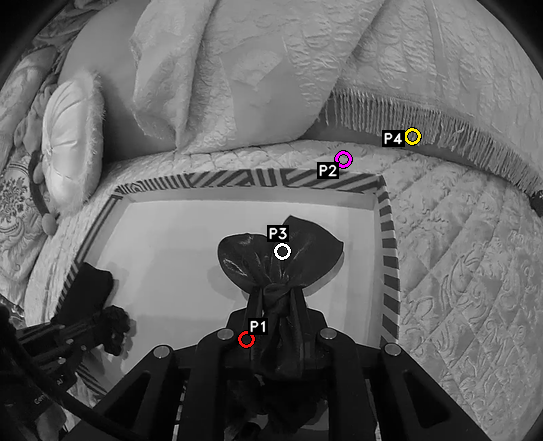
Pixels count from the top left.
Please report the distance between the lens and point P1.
7.3 centimeters

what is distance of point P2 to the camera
20.9 centimeters

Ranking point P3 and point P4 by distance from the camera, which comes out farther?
Point P4

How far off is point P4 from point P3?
19.0 centimeters

